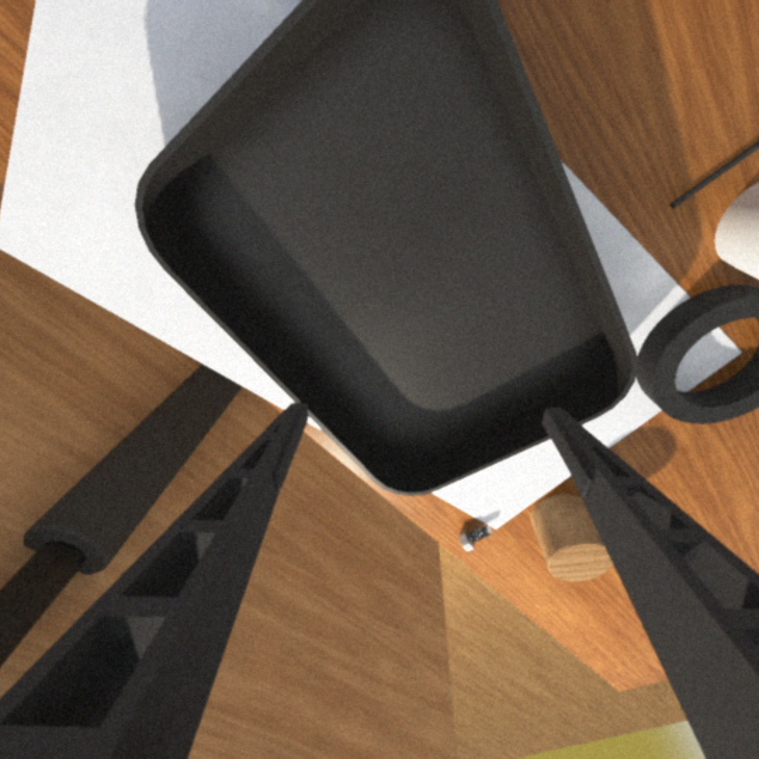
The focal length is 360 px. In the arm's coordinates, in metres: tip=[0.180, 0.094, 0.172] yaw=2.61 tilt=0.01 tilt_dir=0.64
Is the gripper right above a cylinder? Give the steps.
Cylinder: pixel (569, 539)
Spot straight below the gripper: (416, 294)
Gap right in the image ≈ 0.149 m
Gap up in the image ≈ -0.212 m
Image right, in the arm's axes = (cos(yaw), sin(yaw)) = (cos(2.61), sin(2.61)) = (-0.862, 0.507)
Image up, in the arm's axes = (-sin(yaw), cos(yaw)) = (-0.507, -0.862)
Move = gap right * image right + gap up * image up = 0.149 * (-0.862, 0.507) + (-0.212) * (-0.507, -0.862) = (-0.021, 0.258) m
New position = tip + move = (0.180, 0.094) + (-0.021, 0.258) = (0.159, 0.352) m
Length of the move = sqrt((-0.021)^2 + 0.258^2) = 0.259 m
Lined up (within 0.02 m)? 0.259 >= 0.02, so no
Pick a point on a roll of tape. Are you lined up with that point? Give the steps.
Roll of tape: pixel (749, 383)
Spot straight below the gripper: (416, 294)
Gap right in the image ≈ 0.269 m
Gap up in the image ≈ -0.062 m
Image right, in the arm's axes = (cos(yaw), sin(yaw)) = (cos(2.61), sin(2.61)) = (-0.862, 0.507)
Image up, in the arm's axes = (-sin(yaw), cos(yaw)) = (-0.507, -0.862)
Move = gap right * image right + gap up * image up = 0.269 * (-0.862, 0.507) + (-0.062) * (-0.507, -0.862) = (-0.200, 0.190) m
New position = tip + move = (0.180, 0.094) + (-0.200, 0.190) = (-0.020, 0.284) m
Length of the move = sqrt((-0.200)^2 + 0.190^2) = 0.276 m
Lined up (within 0.02 m)? 0.276 >= 0.02, so no
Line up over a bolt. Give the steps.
Bolt: pixel (474, 536)
Spot straight below the gripper: (416, 294)
Gap right in the image ≈ 0.074 m
Gap up in the image ≈ -0.264 m
Image right, in the arm's axes = (cos(yaw), sin(yaw)) = (cos(2.61), sin(2.61)) = (-0.862, 0.507)
Image up, in the arm's axes = (-sin(yaw), cos(yaw)) = (-0.507, -0.862)
Move = gap right * image right + gap up * image up = 0.074 * (-0.862, 0.507) + (-0.264) * (-0.507, -0.862) = (0.070, 0.265) m
New position = tip + move = (0.180, 0.094) + (0.070, 0.265) = (0.250, 0.359) m
Length of the move = sqrt(0.070^2 + 0.265^2) = 0.274 m
Lined up already (within 0.02 m)? 0.274 >= 0.02, so no
